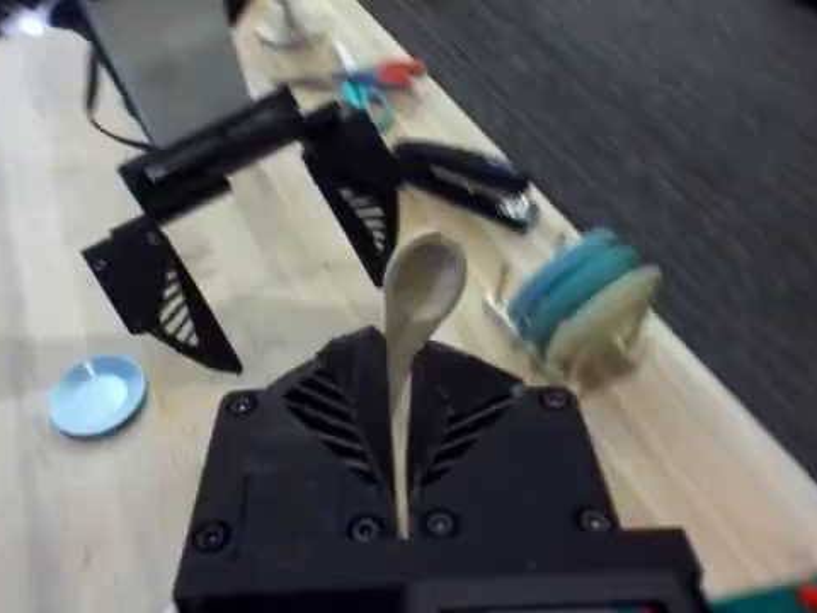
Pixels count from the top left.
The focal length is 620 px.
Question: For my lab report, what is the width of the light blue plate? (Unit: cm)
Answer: 8.2cm

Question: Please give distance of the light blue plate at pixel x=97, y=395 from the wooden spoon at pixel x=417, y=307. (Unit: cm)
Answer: 42.5cm

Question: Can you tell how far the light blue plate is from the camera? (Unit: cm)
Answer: 52.9cm

